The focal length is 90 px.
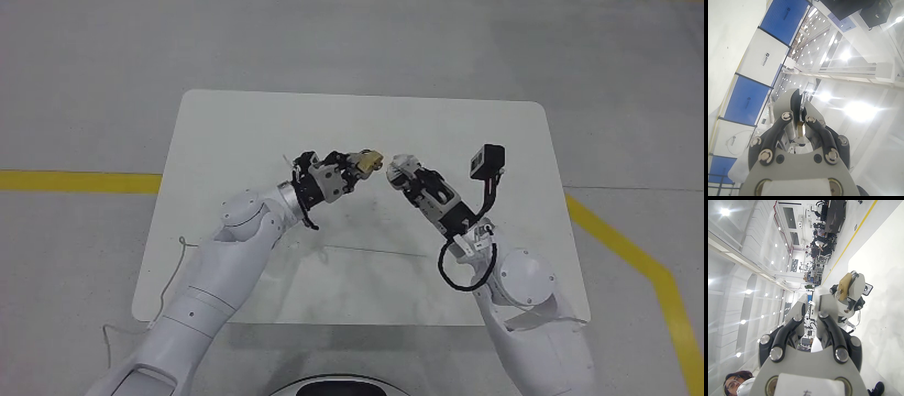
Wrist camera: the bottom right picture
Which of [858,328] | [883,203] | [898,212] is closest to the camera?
[898,212]

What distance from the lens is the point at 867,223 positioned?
1576mm

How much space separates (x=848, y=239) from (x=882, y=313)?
312.5cm

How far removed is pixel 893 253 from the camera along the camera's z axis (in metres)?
0.284

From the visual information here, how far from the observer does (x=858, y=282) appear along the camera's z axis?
172 mm

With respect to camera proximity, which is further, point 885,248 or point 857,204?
point 857,204

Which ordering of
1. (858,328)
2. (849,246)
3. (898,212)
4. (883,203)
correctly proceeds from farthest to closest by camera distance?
(849,246), (883,203), (858,328), (898,212)

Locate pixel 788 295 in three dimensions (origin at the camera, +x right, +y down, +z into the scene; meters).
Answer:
(-1.272, -0.167, 6.839)

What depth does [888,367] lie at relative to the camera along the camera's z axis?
0.870 feet

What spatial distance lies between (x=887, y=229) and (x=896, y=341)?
40.4cm

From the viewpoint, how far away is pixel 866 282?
429 mm

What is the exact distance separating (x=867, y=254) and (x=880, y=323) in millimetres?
340

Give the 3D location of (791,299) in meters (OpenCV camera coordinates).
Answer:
(-1.079, 0.060, 6.807)

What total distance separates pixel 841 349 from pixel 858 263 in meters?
0.602

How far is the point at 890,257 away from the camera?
0.971 ft

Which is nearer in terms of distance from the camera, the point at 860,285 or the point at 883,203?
the point at 860,285

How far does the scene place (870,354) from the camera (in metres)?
0.364

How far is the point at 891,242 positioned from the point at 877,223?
164.3cm

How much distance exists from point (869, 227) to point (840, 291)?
220.3 centimetres

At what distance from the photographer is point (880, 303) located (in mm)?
336

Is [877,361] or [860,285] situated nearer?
[860,285]

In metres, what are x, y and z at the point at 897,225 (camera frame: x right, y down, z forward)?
(0.315, -0.249, 0.256)

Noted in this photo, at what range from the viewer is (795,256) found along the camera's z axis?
662.4 cm
